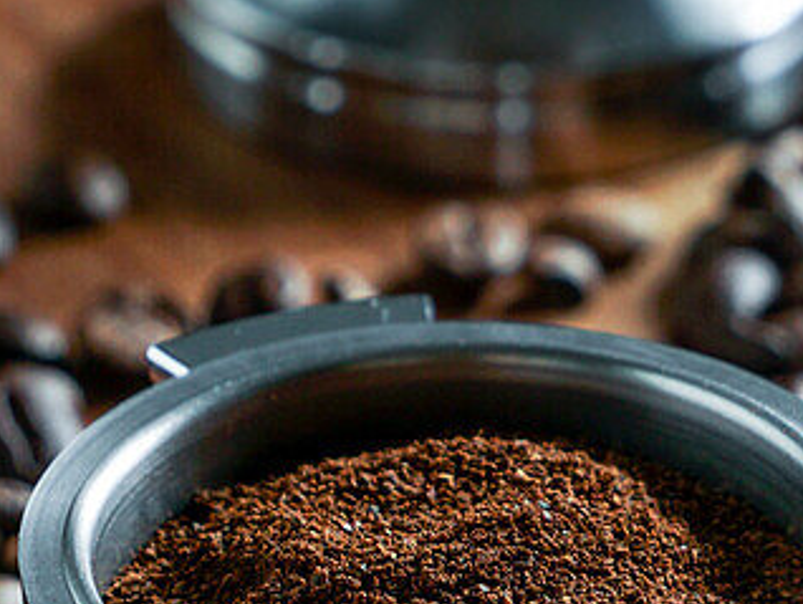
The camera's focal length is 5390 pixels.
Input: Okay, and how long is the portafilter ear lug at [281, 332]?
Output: The maximum extent of the portafilter ear lug at [281, 332] is roughly 2.1cm.
